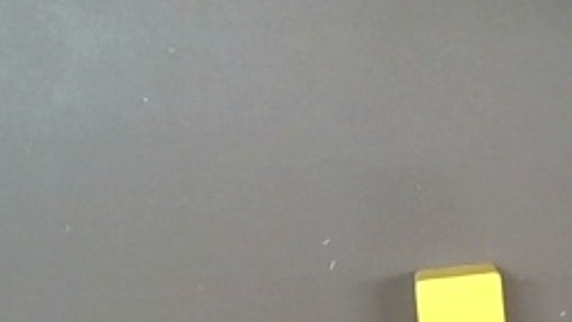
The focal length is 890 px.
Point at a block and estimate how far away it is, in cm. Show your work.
Position in the image: (463, 316)
Edge pixels: (416, 318), (509, 310)
Span in the image = sqrt((509 - 416)^2 + (318 - 310)^2) = 93 px
True span: about 5.4 cm
Distance from the camera = focal length * true span / span in the image = 890 * 5.4 / 93 = 51.7 cm
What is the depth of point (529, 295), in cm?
55.7
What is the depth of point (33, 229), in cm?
55.8
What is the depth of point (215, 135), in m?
0.547
